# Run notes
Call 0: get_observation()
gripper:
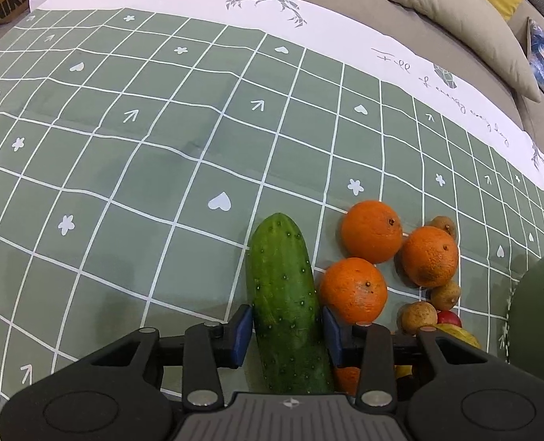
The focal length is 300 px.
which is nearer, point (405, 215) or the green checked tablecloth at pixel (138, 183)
the green checked tablecloth at pixel (138, 183)
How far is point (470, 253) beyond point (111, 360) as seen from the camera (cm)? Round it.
17cm
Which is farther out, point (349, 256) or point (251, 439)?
point (349, 256)
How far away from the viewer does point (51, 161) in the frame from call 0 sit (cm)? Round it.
18cm
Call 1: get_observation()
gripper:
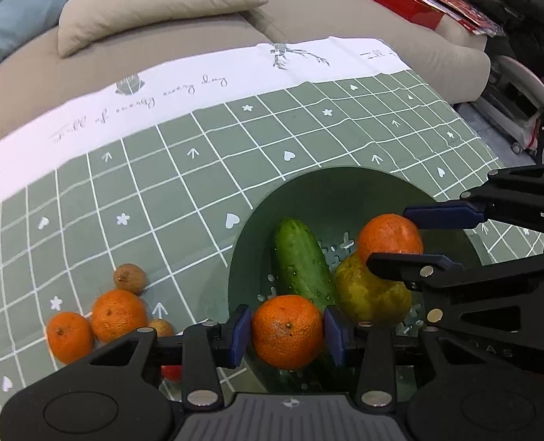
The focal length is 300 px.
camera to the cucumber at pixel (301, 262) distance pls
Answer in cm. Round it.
21cm
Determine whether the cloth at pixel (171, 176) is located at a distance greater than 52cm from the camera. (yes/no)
no
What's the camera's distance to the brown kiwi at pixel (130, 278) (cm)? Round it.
22cm
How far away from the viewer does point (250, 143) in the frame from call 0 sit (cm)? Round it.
22cm
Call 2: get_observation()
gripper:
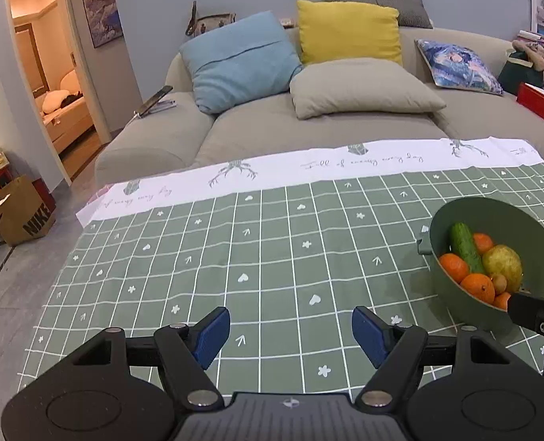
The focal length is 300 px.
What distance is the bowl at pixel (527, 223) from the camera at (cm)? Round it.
30cm
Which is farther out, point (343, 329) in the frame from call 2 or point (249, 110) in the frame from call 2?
point (249, 110) in the frame from call 2
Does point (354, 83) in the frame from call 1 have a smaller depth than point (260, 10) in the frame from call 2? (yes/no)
yes
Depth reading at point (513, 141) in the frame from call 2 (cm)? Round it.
61cm
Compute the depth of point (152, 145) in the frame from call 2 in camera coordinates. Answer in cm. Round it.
78cm
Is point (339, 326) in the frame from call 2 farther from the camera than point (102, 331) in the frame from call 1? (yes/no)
yes
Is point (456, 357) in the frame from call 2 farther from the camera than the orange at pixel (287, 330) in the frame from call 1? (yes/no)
no
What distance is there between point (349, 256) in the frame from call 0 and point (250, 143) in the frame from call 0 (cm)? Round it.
11cm
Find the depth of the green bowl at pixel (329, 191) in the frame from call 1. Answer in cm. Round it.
23cm
